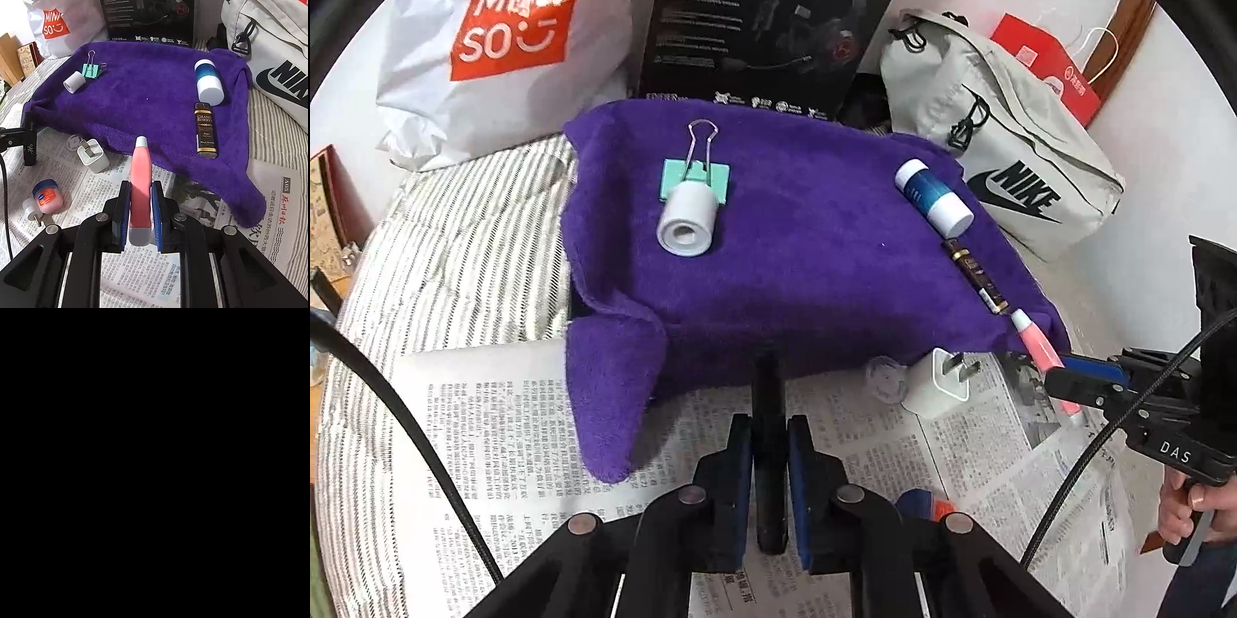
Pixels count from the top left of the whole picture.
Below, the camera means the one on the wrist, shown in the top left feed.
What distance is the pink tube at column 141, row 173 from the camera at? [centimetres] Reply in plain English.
I'd estimate 12 centimetres.
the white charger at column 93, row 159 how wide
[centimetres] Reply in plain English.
I'd say 3 centimetres.
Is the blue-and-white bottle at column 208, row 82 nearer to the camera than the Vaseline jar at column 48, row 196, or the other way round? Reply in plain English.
the Vaseline jar
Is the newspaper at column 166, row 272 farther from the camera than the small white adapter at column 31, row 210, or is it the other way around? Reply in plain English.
the small white adapter
